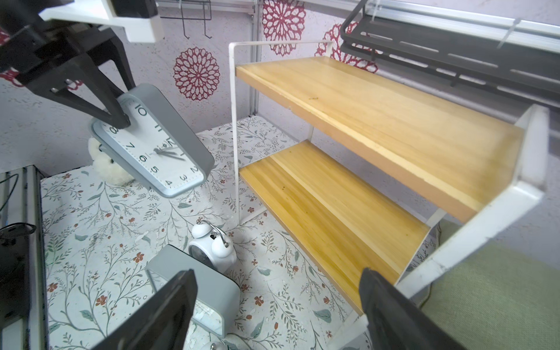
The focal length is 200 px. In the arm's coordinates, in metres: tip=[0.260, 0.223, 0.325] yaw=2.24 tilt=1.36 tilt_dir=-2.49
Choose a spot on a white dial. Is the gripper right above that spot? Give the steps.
White dial: at (154, 145)
Spot straight below the gripper: below the picture
Offset right in the picture ≈ -0.166 m
Offset up in the picture ≈ 0.185 m
Picture right, in the arm's axes = (cos(yaw), sin(yaw)) = (cos(2.24), sin(2.24)) = (-0.620, 0.784)
Picture up, in the arm's axes = (-sin(yaw), cos(yaw)) = (-0.784, -0.620)
Move = offset right × picture right + offset up × picture up = -0.166 × (-0.620, 0.784) + 0.185 × (-0.784, -0.620) = (-0.042, -0.245) m
Goal = tip + move = (0.260, 0.223) + (-0.042, -0.245) = (0.218, -0.022) m
Distance to move = √((-0.042)² + (-0.245)²) = 0.249 m
Lined up (within 0.02 m)? 0.249 ≥ 0.02, so no
